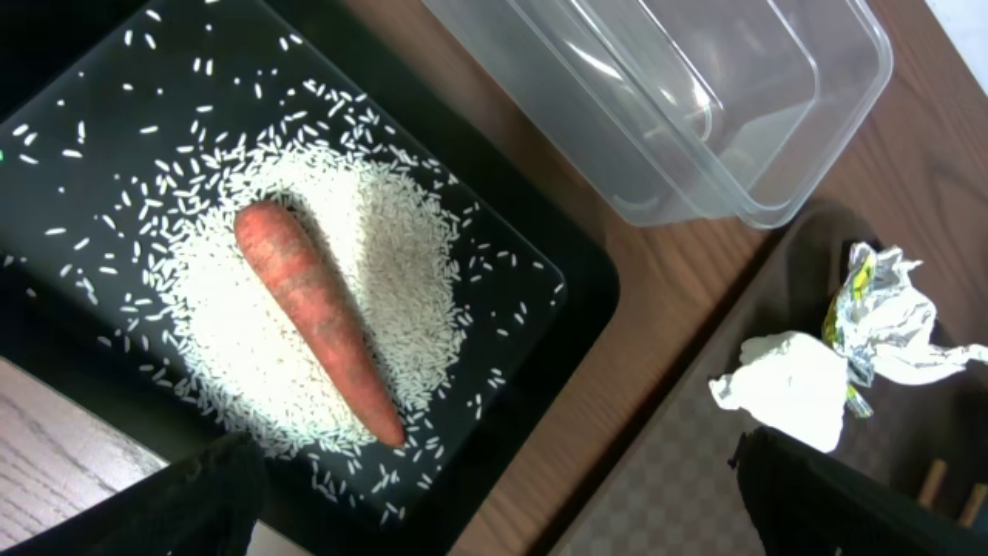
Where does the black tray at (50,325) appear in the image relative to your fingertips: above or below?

above

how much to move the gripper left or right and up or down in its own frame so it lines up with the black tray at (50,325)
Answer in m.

left by 0.187m; down by 0.037m

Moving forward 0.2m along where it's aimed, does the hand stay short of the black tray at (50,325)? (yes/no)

no

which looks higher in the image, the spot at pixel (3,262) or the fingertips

the spot at pixel (3,262)

